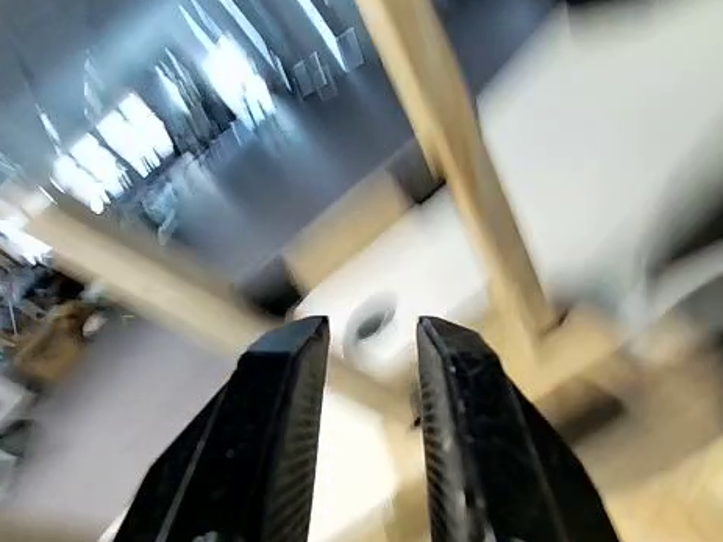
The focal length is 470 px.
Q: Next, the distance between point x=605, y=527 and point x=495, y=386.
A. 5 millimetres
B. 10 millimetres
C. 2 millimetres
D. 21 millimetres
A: D.
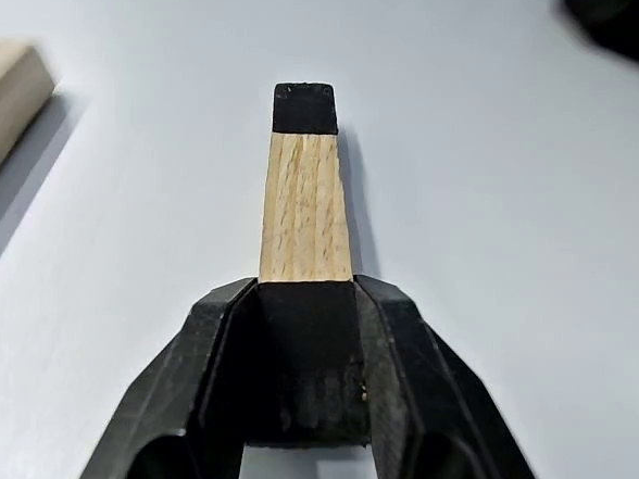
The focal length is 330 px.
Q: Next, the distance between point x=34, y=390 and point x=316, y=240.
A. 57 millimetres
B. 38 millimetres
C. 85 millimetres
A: C.
